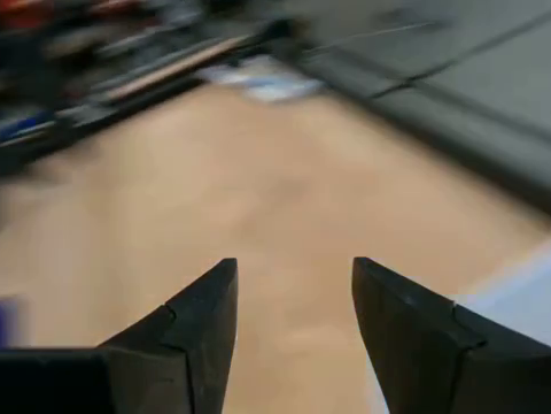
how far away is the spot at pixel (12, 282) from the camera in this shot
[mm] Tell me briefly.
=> 382 mm, roughly.
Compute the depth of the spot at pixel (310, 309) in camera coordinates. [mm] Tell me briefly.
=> The depth is 265 mm.
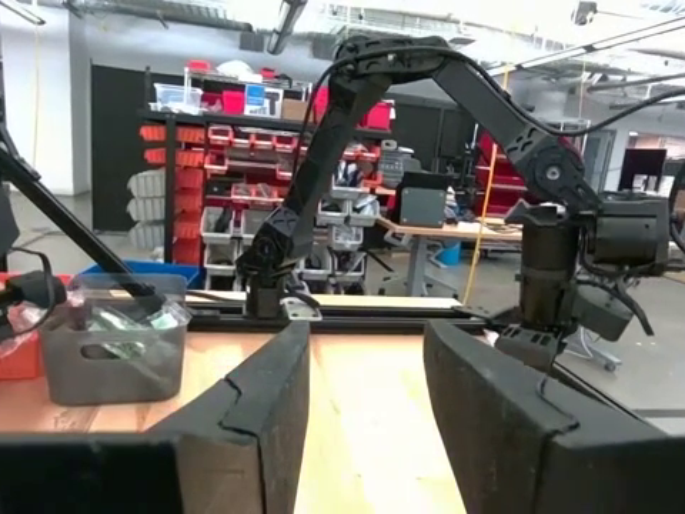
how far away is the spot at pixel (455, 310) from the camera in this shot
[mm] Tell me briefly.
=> 769 mm, roughly.
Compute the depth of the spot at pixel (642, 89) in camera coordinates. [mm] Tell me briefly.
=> The depth is 5146 mm.
